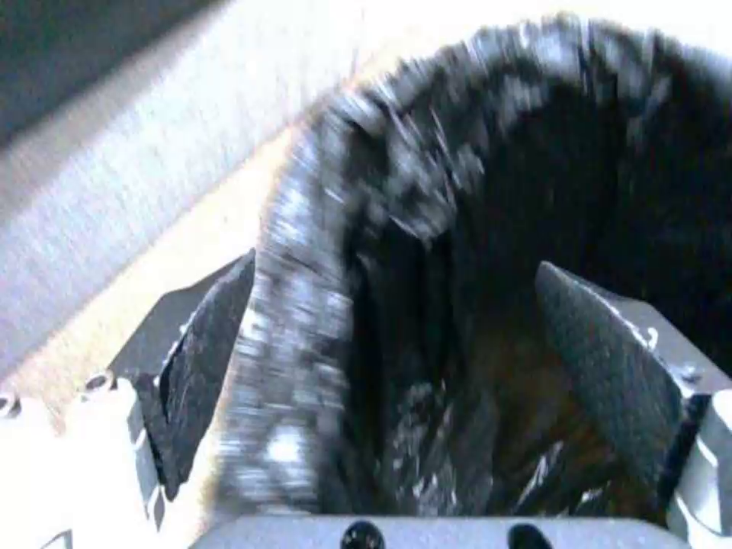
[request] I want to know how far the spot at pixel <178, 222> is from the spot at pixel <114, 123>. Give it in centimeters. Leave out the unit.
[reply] 13.5
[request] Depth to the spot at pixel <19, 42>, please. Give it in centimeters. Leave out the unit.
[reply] 21.8
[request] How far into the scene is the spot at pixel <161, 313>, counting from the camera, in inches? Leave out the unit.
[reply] 3.4
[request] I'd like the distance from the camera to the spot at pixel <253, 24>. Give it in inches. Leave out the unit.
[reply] 14.3
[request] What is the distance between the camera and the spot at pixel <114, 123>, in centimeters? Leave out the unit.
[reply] 32.6
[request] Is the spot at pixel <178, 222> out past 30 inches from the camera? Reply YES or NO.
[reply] NO
